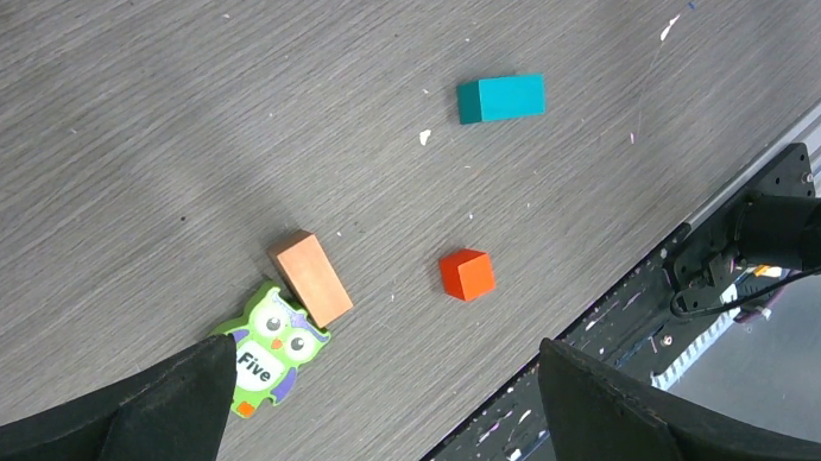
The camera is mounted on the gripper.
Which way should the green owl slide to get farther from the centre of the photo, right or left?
Left.

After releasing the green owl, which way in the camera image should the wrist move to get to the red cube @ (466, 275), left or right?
Right.

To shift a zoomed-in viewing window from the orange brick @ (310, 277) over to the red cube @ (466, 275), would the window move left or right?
Right.

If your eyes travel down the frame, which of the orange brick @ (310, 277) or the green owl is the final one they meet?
The green owl.

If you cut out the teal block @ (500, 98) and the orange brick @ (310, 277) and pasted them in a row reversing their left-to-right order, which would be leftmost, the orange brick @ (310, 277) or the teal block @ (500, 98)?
The teal block.

